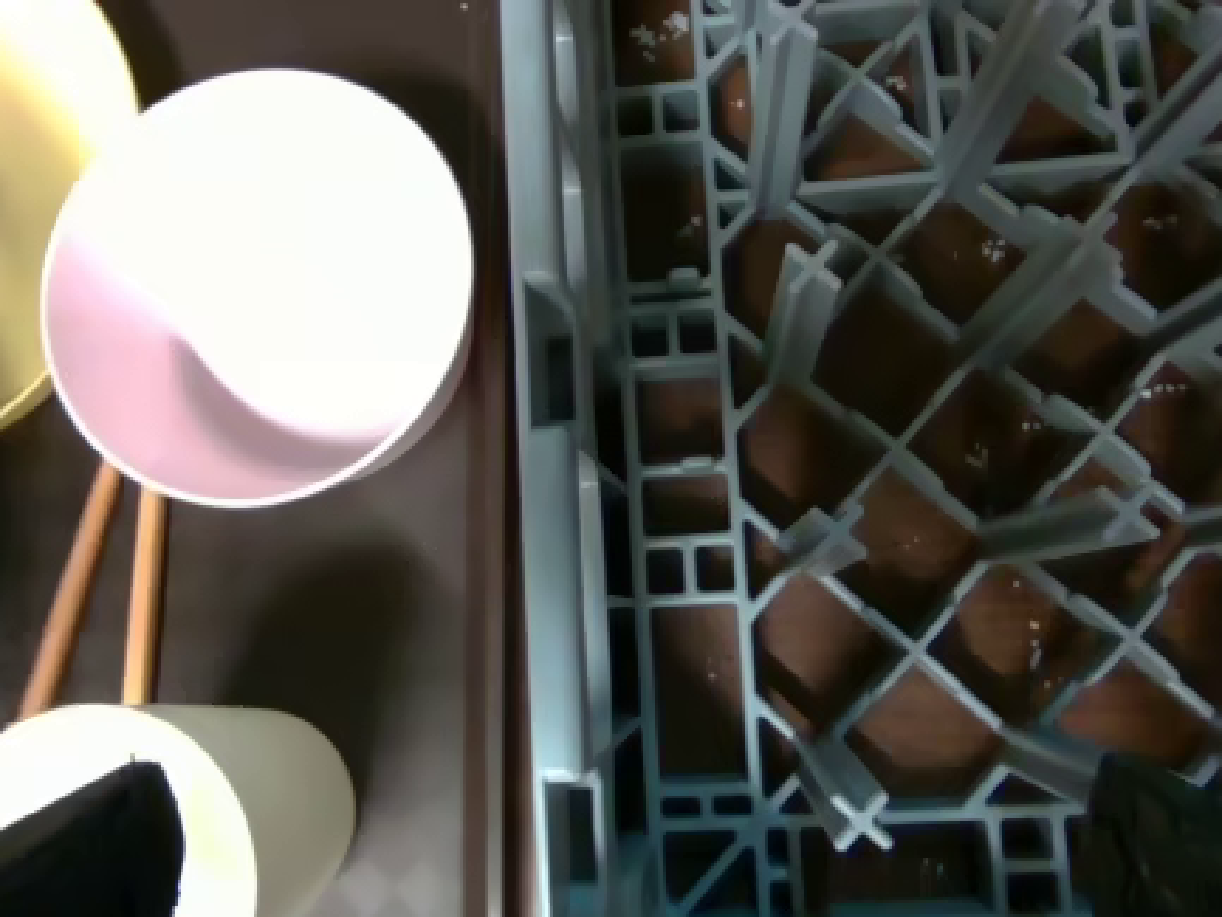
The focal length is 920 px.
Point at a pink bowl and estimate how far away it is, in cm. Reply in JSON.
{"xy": [258, 283], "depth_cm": 28.3}
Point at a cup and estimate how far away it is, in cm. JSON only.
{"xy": [292, 811], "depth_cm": 21.1}
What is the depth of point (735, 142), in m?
0.269
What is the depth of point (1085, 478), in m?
0.245
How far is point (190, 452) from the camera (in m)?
0.255
